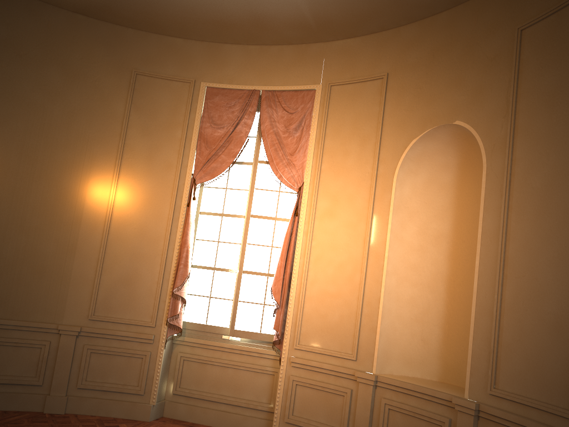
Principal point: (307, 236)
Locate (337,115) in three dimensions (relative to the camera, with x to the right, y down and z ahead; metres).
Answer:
(0.31, -1.27, 5.17)

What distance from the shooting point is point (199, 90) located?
5639 millimetres

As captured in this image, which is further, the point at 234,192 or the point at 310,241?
the point at 234,192

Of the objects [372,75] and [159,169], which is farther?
[159,169]

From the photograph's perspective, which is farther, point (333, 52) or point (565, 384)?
point (333, 52)

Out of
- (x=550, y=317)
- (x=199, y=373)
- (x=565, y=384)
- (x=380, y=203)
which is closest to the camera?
(x=565, y=384)

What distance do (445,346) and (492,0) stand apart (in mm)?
3022

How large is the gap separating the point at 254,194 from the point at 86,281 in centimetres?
201

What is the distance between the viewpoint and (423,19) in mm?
4747

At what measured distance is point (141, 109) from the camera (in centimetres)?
556

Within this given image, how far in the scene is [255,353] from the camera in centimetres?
529

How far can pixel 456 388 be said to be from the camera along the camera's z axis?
415 cm

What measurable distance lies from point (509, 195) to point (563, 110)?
679 millimetres

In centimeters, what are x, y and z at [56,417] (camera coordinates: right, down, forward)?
(-250, 180, 491)

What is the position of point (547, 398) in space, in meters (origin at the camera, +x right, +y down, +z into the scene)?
(1.52, 1.02, 3.11)

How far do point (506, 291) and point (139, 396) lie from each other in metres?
3.84

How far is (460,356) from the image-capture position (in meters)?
4.33

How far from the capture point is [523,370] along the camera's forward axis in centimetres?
332

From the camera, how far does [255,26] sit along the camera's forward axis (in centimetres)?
526

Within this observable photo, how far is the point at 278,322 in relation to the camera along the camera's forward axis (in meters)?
5.00

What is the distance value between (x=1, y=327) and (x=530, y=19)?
18.2 feet

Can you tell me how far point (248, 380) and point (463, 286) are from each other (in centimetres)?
247

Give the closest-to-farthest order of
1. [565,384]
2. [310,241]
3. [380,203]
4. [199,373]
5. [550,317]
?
1. [565,384]
2. [550,317]
3. [380,203]
4. [310,241]
5. [199,373]
